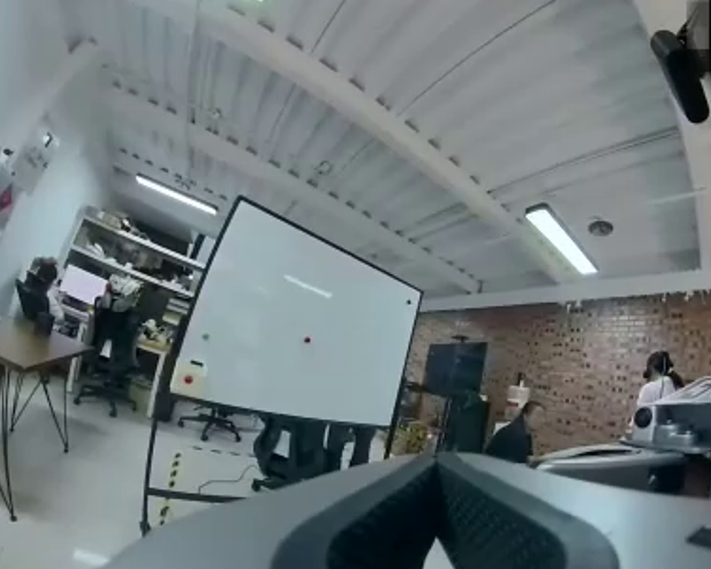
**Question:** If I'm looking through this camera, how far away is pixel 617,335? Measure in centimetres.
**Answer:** 244.7

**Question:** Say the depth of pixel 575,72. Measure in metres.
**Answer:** 1.263

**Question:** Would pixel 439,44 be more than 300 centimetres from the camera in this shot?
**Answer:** no

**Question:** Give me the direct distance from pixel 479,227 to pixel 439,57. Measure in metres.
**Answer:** 2.232

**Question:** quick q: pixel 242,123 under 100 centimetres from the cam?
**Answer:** no

